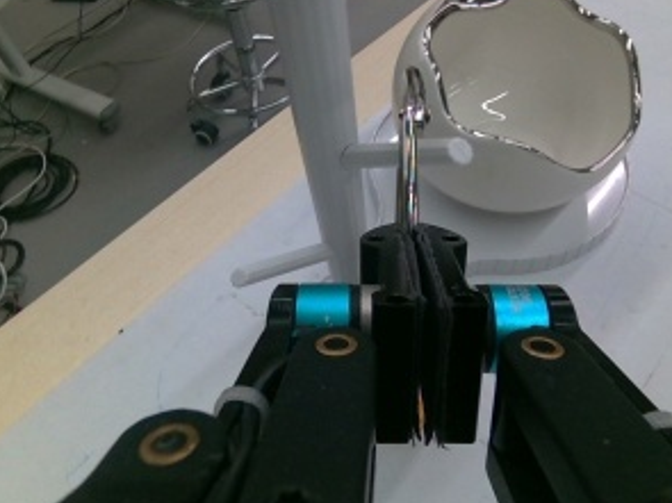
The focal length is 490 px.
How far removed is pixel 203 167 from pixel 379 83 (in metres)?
0.898

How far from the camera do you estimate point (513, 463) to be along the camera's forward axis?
0.069 meters

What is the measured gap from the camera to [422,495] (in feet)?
0.727

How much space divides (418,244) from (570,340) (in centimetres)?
4.4

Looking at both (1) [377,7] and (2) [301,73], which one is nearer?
(2) [301,73]

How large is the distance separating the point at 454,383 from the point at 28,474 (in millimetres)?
251

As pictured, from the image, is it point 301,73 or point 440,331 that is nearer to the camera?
point 440,331

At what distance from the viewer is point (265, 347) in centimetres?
7.9

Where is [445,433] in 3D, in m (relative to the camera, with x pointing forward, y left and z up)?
(0.082, -0.018, -0.030)

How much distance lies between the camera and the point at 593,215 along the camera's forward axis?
0.288m

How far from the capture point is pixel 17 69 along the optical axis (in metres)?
1.393

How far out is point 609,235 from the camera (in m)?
0.293

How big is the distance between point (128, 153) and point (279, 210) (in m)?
1.114

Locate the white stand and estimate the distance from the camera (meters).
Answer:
(317, 108), 0.143 meters

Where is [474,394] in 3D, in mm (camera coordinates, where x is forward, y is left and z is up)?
(81, -23, -24)

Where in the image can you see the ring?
(408, 165)

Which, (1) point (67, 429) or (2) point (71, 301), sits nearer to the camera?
(1) point (67, 429)

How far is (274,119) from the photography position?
0.403 metres

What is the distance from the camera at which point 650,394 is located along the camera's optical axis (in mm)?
236
